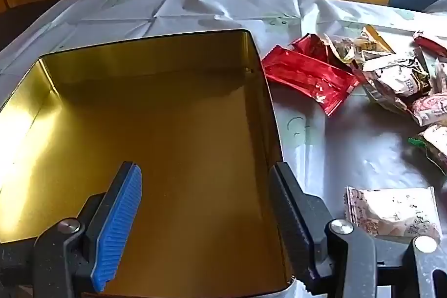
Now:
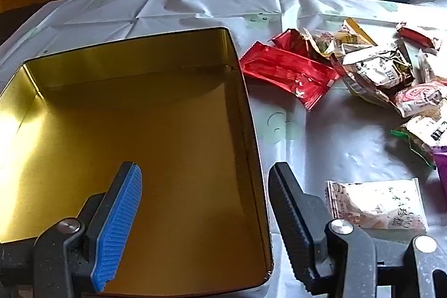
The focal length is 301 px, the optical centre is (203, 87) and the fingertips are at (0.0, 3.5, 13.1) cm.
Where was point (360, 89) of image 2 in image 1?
[380, 96]
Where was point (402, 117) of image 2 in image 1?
[419, 126]
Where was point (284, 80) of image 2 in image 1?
[305, 85]
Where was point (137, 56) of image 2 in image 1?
[155, 55]
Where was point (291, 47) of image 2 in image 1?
[311, 52]
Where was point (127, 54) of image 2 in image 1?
[145, 53]
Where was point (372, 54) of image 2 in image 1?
[391, 62]
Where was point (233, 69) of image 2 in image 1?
[253, 72]
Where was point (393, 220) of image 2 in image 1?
[410, 227]
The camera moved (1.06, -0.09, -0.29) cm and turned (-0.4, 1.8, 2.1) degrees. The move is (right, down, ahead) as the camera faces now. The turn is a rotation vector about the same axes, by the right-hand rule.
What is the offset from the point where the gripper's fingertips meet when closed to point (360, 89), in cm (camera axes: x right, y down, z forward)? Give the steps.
Match in image 1: (380, 96)
Lens distortion: too large to triangulate
Depth ≈ 27.0 cm
Right of the camera ≈ 15.6 cm
Down from the camera ≈ 0.1 cm
Offset = (right, down, depth) - fingertips = (15.6, 0.1, 27.0) - (0.0, 3.5, 13.1) = (15.6, -3.4, 13.9) cm
Would closing now pinch that exact spot? no
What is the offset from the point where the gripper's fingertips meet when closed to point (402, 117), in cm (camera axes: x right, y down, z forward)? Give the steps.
Match in image 1: (419, 126)
Lens distortion: too large to triangulate
Depth ≈ 24.8 cm
Right of the camera ≈ 19.5 cm
Down from the camera ≈ 3.0 cm
Offset = (right, down, depth) - fingertips = (19.5, 3.0, 24.8) - (0.0, 3.5, 13.1) = (19.5, -0.5, 11.7) cm
Would closing now pinch that exact spot? no
